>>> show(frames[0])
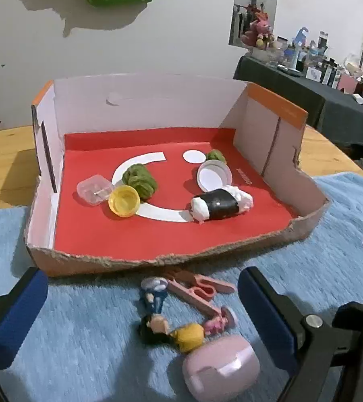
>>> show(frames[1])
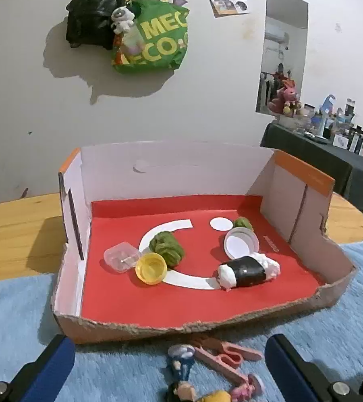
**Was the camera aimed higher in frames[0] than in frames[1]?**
no

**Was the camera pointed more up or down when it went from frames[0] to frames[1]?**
up

